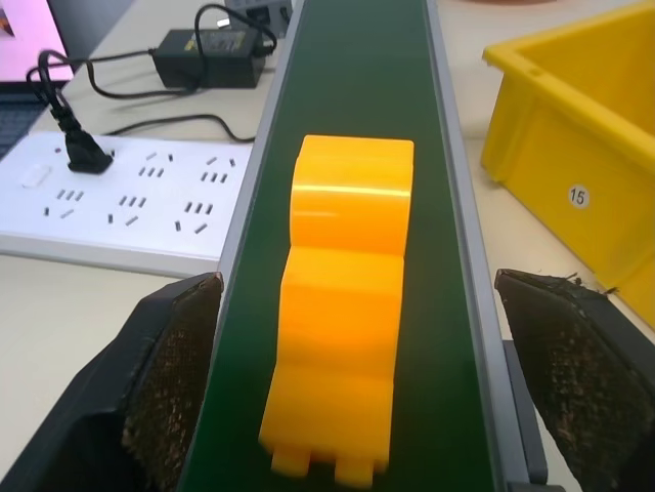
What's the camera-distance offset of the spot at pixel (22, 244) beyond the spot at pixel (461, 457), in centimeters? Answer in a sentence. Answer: Compared with the spot at pixel (461, 457), the spot at pixel (22, 244) is farther from the lens by 13.4 centimetres.
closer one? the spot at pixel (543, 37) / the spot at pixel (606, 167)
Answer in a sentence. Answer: Between the spot at pixel (543, 37) and the spot at pixel (606, 167), the one more in the foreground is the spot at pixel (606, 167).
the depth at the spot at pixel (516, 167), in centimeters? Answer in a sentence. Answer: From the lens, the spot at pixel (516, 167) is about 23.8 centimetres away.
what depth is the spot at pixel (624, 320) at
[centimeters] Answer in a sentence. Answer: The photo places the spot at pixel (624, 320) at a depth of 6.6 centimetres.
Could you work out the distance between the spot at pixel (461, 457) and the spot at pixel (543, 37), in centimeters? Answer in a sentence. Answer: The straight-line distance between the spot at pixel (461, 457) and the spot at pixel (543, 37) is 21.8 centimetres.
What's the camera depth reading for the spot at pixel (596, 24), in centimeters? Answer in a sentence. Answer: The distance from the camera to the spot at pixel (596, 24) comes out to 22.3 centimetres.
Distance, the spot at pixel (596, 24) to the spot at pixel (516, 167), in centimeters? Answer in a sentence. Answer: Measured in 3D, the distance from the spot at pixel (596, 24) to the spot at pixel (516, 167) is 8.8 centimetres.
